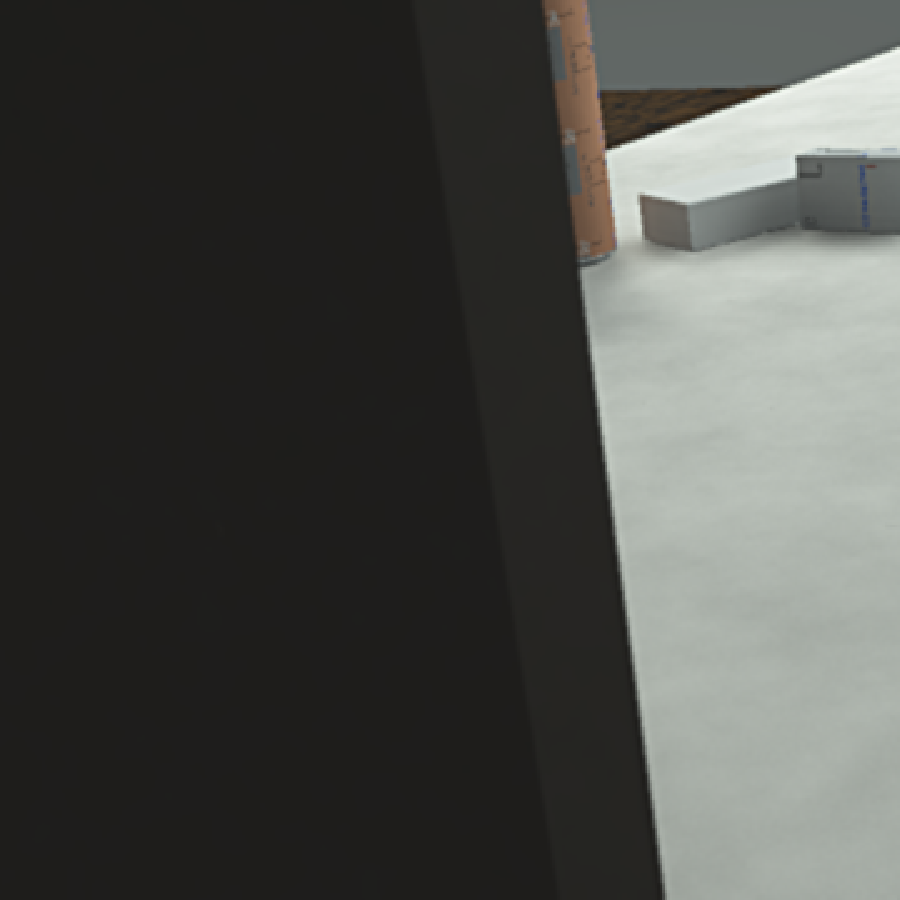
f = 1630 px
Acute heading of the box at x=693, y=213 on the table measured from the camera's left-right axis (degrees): 24
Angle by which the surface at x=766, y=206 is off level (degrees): 90
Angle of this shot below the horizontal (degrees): 19
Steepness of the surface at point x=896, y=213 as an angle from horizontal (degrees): 90
